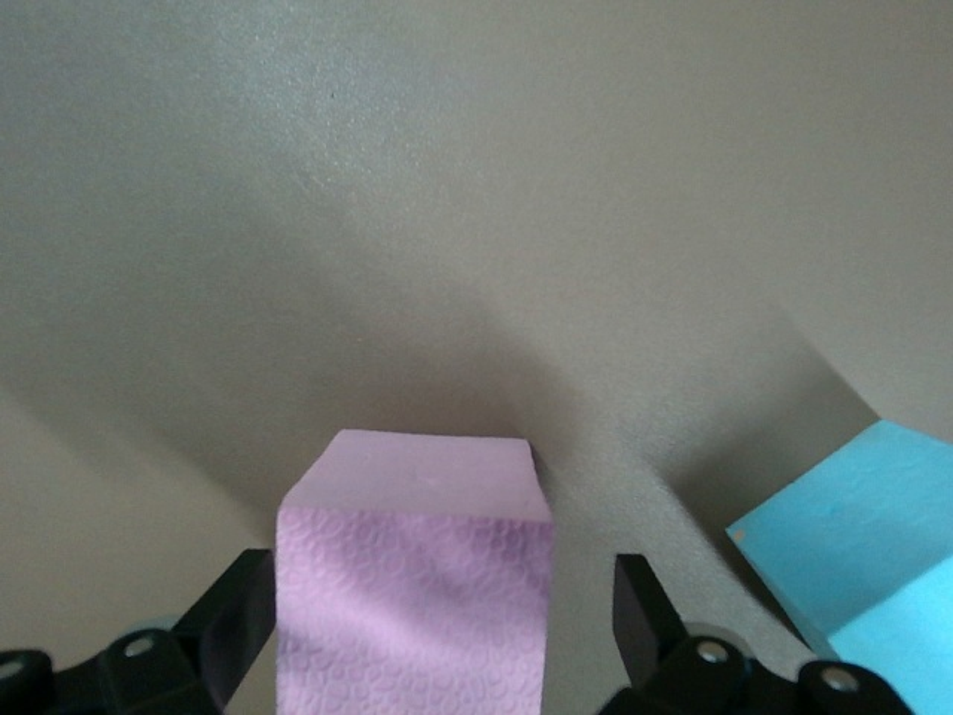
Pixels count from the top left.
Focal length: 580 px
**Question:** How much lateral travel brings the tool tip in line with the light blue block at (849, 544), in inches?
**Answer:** Right by 4.2 inches.

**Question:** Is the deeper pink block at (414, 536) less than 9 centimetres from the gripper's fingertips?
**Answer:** Yes.

